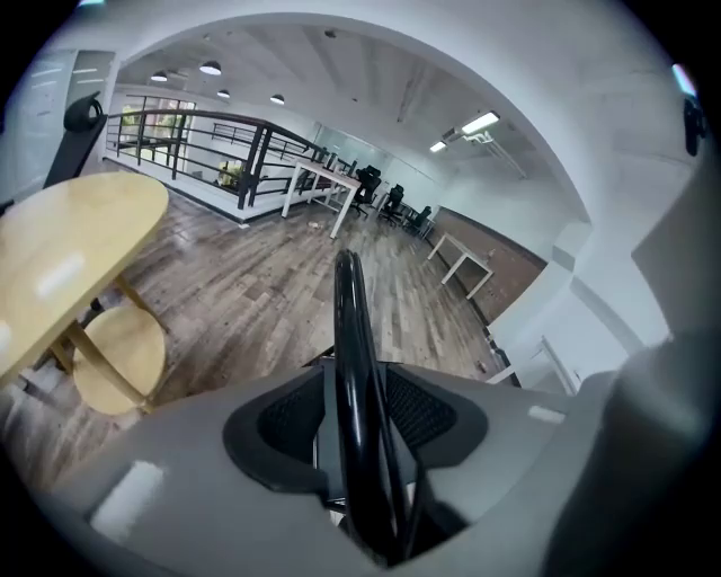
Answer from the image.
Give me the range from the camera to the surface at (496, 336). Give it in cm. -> 198.4 centimetres
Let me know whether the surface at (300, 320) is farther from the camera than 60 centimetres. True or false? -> True
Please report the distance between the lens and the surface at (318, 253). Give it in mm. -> 1757 millimetres
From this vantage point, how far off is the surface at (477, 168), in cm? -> 394.4 centimetres
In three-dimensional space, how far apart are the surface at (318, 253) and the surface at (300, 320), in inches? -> 36.2 inches
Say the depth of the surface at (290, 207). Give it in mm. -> 2396 millimetres
